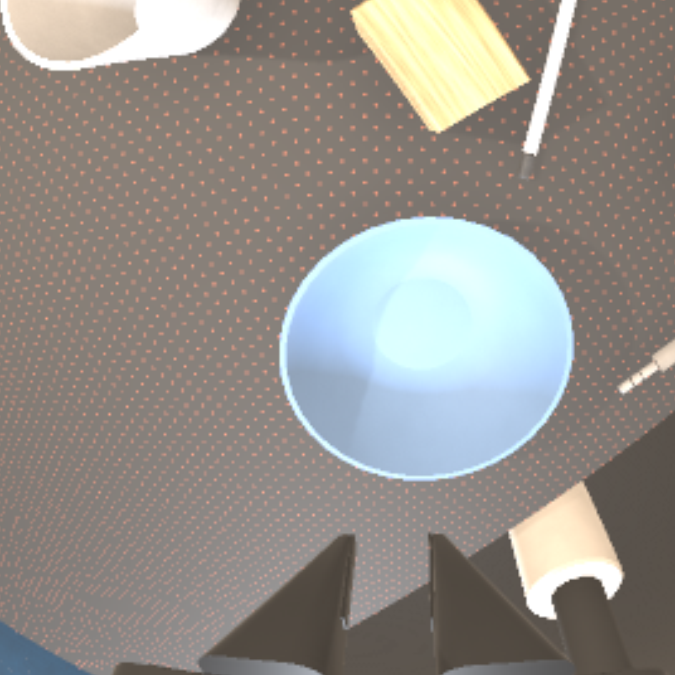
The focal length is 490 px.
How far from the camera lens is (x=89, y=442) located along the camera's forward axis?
333mm

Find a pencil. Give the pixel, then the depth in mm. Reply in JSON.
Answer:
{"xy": [552, 64], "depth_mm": 201}

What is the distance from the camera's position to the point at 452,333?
27.1 cm

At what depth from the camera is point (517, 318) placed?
24.9cm

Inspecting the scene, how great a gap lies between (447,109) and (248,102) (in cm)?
10.6

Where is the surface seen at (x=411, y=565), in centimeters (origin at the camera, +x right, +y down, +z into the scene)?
(5.7, 18.3, 36.3)

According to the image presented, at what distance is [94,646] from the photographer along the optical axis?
483mm

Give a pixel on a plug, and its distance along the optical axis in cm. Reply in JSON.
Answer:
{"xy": [668, 356], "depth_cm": 25.4}

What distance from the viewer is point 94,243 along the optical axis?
0.880 ft

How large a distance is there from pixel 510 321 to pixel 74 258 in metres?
0.259

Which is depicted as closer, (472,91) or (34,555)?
(472,91)

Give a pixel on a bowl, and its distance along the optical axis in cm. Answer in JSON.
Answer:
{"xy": [426, 348], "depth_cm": 27.6}

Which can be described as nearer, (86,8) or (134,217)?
(86,8)

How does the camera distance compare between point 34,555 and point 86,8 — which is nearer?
point 86,8

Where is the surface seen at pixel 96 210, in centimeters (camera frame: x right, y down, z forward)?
(-14.1, -7.6, 26.0)

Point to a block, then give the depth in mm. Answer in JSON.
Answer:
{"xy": [439, 44], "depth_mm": 168}

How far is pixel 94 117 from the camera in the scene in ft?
0.777

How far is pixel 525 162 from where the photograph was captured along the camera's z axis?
22.4 centimetres

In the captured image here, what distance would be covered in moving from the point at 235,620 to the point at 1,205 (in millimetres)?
407

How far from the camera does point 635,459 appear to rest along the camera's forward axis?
129.3 centimetres

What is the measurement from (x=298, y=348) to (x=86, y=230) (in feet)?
0.493
